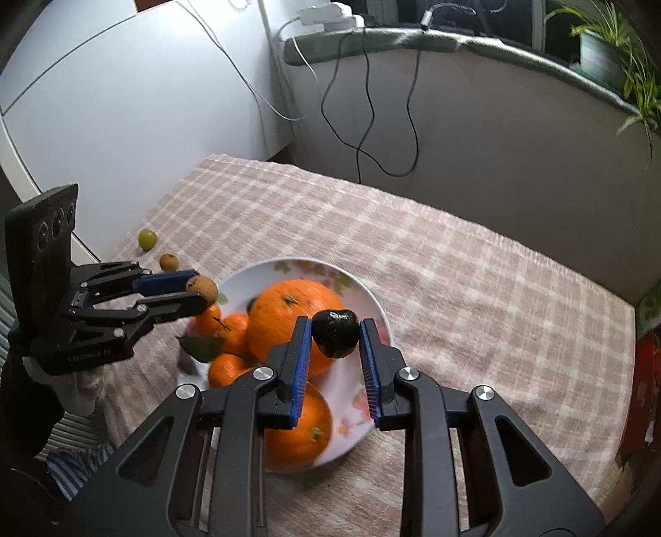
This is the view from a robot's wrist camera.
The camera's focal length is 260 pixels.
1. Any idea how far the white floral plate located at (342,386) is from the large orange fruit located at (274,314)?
I'd say 73 mm.
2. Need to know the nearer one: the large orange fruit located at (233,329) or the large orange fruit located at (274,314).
It looks like the large orange fruit located at (274,314) is nearer.
